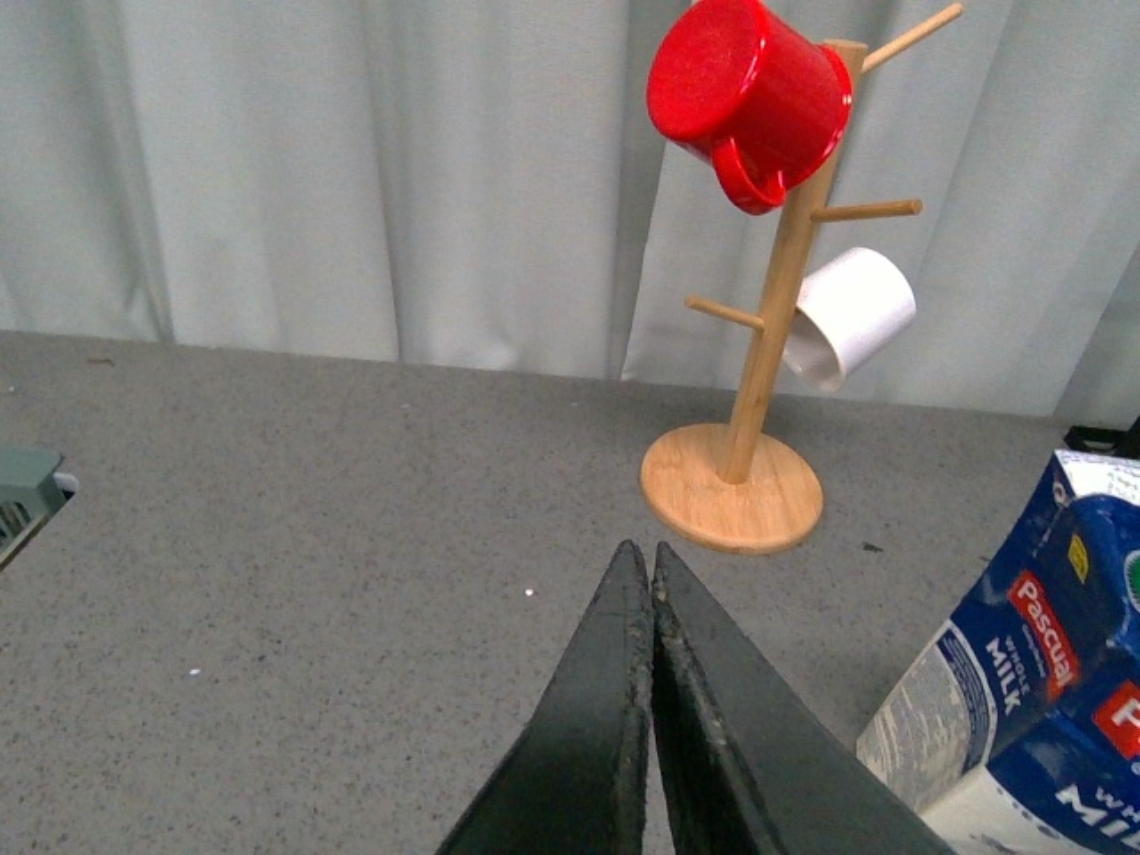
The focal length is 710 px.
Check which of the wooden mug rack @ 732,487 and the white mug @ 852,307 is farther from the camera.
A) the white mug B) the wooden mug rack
B
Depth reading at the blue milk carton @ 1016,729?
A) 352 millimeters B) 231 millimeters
B
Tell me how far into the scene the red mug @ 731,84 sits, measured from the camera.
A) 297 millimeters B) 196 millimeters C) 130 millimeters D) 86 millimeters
A
